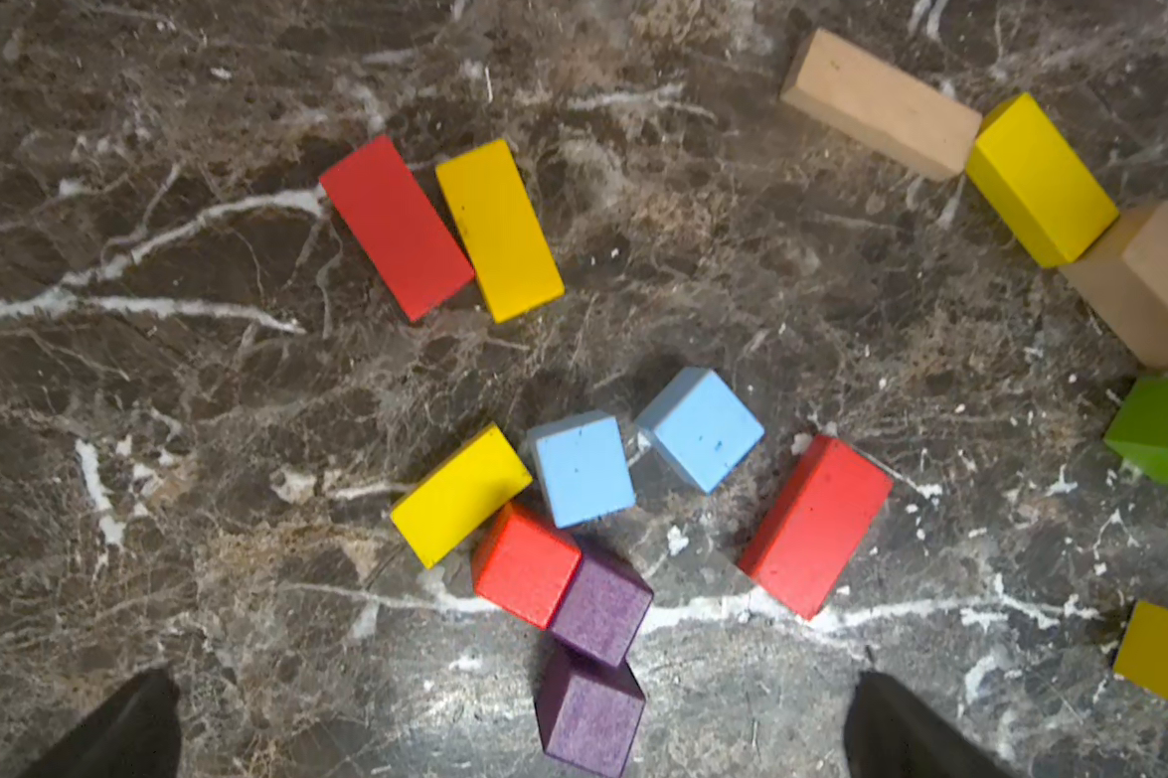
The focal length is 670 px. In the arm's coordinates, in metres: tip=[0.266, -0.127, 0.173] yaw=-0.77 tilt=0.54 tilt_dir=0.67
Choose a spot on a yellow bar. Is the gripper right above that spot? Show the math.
Yellow bar: pixel (481, 477)
Spot straight below the gripper: (481, 508)
Error right in the picture ≈ -0.001 m
Error up in the picture ≈ 0.011 m
Picture right, in the arm's axes = (cos(yaw), sin(yaw)) = (cos(-0.77), sin(-0.77)) = (0.718, -0.696)
Picture up, in the arm's axes = (-sin(yaw), cos(yaw)) = (0.696, 0.718)
Move = error right × picture right + error up × picture up = -0.001 × (0.718, -0.696) + 0.011 × (0.696, 0.718) = (0.007, 0.009) m
Target = tip + move = (0.266, -0.127) + (0.007, 0.009) = (0.273, -0.118) m
Distance to move = √(0.007² + 0.009²) = 0.011 m
Lined up (within 0.02 m)? 0.011 < 0.02, so yes
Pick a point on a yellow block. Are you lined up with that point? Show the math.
Yellow block: pixel (481, 183)
Spot straight below the gripper: (481, 508)
Error right in the picture ≈ 0.000 m
Error up in the picture ≈ 0.112 m
Picture right, in the arm's axes = (cos(yaw), sin(yaw)) = (cos(-0.77), sin(-0.77)) = (0.718, -0.696)
Picture up, in the arm's axes = (-sin(yaw), cos(yaw)) = (0.696, 0.718)
Move = error right × picture right + error up × picture up = 0.000 × (0.718, -0.696) + 0.112 × (0.696, 0.718) = (0.078, 0.080) m
Target = tip + move = (0.266, -0.127) + (0.078, 0.080) = (0.344, -0.047) m
Distance to move = √(0.078² + 0.080²) = 0.112 m
Lined up (within 0.02 m)? 0.112 ≥ 0.02, so no
